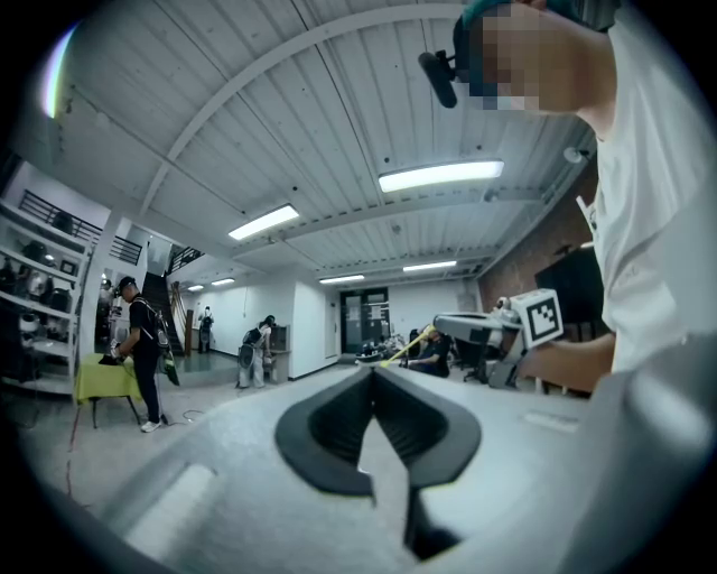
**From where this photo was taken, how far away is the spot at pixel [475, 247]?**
371.0 centimetres

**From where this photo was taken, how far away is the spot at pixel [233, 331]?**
426.4 centimetres

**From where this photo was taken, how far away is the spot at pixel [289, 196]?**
205.7 centimetres

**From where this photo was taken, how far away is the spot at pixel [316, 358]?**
427.3 centimetres

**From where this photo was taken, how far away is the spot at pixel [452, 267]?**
461.4 centimetres

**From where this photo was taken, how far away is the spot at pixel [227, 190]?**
172.0 centimetres

